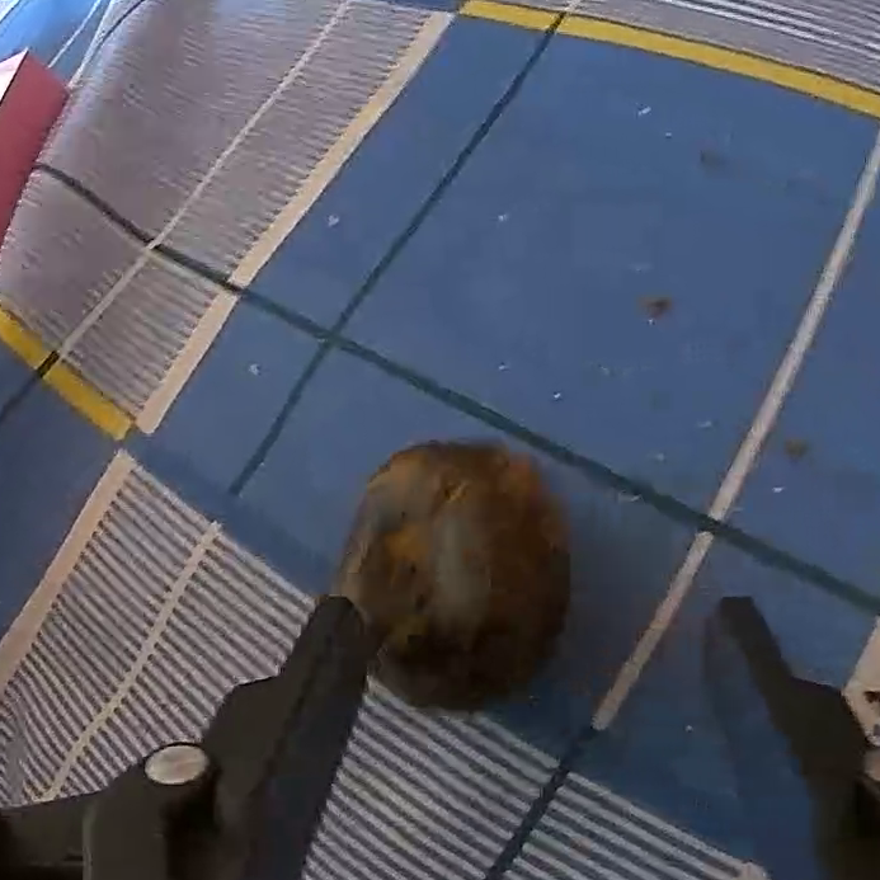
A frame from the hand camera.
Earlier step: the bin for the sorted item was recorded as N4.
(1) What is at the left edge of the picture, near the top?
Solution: It is part of a red object with a flat side, cut off by the edge of the picture.
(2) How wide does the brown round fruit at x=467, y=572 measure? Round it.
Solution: About 4 cm, judging by the image.
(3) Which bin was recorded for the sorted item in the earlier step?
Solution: The bin recorded was N4.
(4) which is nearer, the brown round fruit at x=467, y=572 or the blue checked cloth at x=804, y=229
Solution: The brown round fruit is nearer.
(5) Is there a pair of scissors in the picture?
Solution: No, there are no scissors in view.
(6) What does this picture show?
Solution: A dark two-fingered gripper is reaching toward a rounded, mottled brown and orange object on a blue cloth with checks and stripes.
